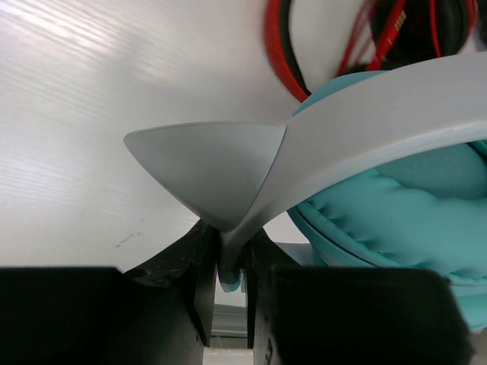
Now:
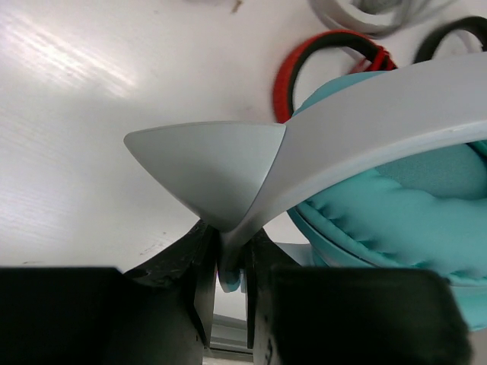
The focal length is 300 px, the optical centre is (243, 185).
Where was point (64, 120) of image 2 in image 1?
out of view
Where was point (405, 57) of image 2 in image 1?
out of view
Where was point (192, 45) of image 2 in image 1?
out of view
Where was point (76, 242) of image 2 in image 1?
[35, 240]
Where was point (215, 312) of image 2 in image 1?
[220, 302]
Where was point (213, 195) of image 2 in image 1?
moved
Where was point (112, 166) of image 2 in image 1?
[58, 146]
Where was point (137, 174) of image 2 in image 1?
[93, 153]
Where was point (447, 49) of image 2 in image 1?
out of view
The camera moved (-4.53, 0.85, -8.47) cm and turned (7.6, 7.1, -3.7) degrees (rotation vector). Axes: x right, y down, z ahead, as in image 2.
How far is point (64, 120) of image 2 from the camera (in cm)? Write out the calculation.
Same point in image 1: out of view, so can't triangulate
Depth: about 28.6 cm
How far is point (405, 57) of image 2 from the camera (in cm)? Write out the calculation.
Same point in image 1: out of view, so can't triangulate
Depth: about 45.5 cm
